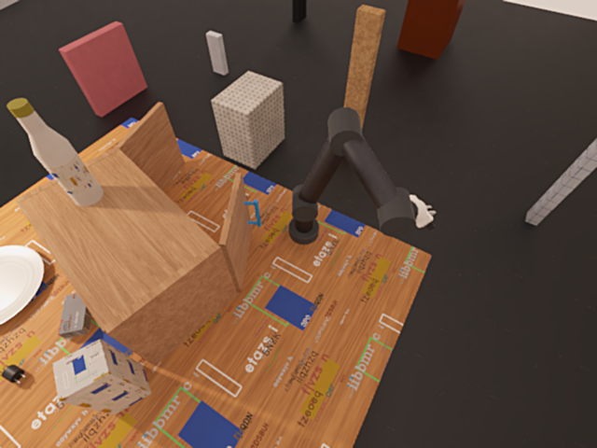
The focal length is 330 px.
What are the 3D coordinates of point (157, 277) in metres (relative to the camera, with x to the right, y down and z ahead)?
(-0.263, 0.100, 0.612)

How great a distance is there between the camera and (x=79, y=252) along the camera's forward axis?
0.642 m

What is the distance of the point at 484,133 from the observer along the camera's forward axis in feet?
7.322

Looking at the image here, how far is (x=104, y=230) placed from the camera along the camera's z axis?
2.210ft

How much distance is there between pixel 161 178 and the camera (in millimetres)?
1015

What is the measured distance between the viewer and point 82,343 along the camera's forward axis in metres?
0.770

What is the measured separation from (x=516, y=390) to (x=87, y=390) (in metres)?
1.489

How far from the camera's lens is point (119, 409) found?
67.8 centimetres

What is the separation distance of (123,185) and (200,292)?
0.994 feet

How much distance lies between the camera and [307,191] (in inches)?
30.78

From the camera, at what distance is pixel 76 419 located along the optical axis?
68.1 cm

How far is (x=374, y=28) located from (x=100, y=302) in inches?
58.50

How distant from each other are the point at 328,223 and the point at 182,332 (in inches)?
19.26

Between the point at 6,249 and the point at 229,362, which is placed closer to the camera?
the point at 229,362

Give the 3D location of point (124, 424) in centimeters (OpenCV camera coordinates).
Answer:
(-35.7, 41.1, 67.7)

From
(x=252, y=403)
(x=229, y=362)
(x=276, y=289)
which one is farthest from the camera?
(x=276, y=289)

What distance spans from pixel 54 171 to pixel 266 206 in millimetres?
534

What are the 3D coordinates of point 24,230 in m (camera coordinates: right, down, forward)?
(-0.794, 0.018, 0.954)

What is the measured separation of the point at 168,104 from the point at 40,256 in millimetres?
1788

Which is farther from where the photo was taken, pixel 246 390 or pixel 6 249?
pixel 6 249

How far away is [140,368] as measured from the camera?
2.353 feet

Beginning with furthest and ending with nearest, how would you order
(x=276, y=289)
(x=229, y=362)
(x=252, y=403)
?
(x=276, y=289)
(x=229, y=362)
(x=252, y=403)
